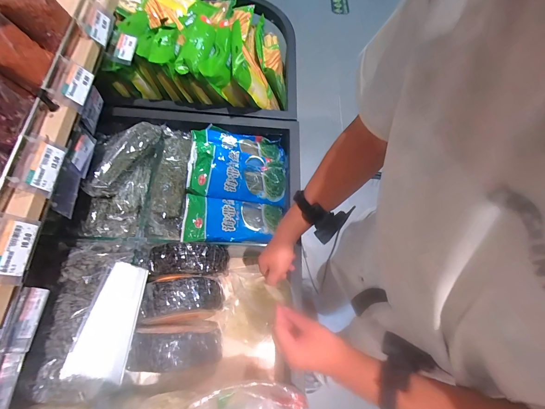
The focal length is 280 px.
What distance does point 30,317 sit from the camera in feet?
1.577

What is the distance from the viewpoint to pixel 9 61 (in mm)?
466

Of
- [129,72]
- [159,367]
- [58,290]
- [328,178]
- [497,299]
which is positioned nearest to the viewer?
[497,299]

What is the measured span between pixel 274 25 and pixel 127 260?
3.287 feet

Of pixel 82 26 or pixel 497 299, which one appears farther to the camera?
pixel 82 26

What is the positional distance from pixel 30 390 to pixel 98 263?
0.898 feet

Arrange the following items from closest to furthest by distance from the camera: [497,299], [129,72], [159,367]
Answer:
[497,299], [159,367], [129,72]

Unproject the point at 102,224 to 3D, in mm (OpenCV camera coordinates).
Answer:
(-439, 51, 716)

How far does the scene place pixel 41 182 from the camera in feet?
1.535

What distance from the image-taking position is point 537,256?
19.6cm

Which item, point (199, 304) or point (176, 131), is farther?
point (176, 131)

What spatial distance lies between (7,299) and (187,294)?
11.23 inches

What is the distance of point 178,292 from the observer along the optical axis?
0.592m

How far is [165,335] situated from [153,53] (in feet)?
2.321

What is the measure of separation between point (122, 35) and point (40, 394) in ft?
2.781

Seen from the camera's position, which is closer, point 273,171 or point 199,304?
point 199,304

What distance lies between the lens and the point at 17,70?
479 millimetres

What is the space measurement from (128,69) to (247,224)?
20.16 inches

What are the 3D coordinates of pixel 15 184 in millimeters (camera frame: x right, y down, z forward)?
(-408, -32, 440)

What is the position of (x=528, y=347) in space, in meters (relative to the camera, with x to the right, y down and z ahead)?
(0.199, 0.111, 0.215)

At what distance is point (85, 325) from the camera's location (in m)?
0.575

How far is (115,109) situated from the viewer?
0.797 meters

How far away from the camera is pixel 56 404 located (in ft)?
1.878
